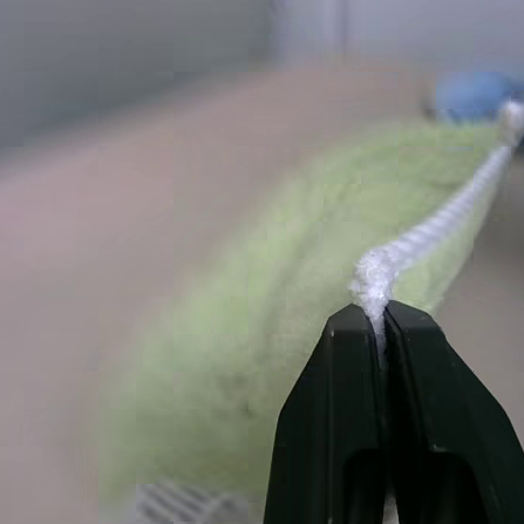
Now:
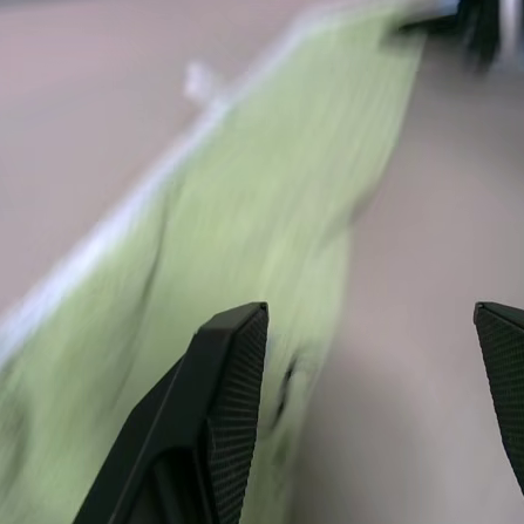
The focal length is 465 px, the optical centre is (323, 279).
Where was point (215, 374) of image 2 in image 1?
on the gripper
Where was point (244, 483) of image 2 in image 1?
on the gripper
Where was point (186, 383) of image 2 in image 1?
on the gripper
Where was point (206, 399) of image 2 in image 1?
on the gripper
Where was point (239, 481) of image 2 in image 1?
on the gripper
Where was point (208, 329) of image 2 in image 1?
on the gripper
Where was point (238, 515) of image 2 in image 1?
on the gripper
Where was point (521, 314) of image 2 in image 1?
on the gripper
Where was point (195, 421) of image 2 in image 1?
on the gripper
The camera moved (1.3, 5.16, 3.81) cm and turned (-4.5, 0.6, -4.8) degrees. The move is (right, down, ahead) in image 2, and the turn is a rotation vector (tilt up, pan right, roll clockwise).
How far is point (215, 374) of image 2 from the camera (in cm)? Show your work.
Match in image 1: it moves with the camera, so can't triangulate
Estimated depth ≈ 6.9 cm
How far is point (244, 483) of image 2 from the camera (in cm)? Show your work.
Match in image 1: it moves with the camera, so can't triangulate
Estimated depth ≈ 7.7 cm
